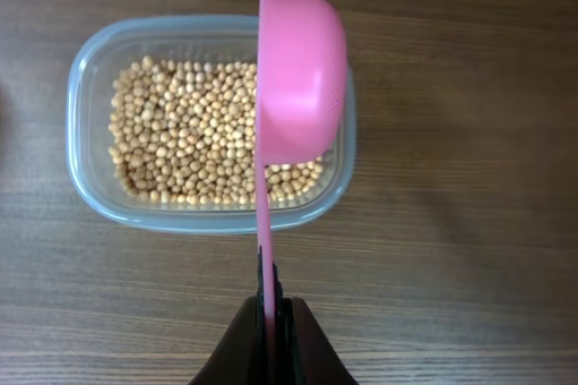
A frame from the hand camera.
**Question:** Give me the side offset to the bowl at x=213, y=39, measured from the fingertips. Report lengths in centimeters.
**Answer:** left by 3.8 cm

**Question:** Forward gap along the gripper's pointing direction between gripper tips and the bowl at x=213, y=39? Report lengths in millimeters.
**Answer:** 157 mm

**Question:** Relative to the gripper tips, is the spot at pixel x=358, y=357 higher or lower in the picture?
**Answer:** lower

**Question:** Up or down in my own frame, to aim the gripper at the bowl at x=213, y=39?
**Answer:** up

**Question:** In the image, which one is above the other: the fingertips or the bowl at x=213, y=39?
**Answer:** the bowl at x=213, y=39

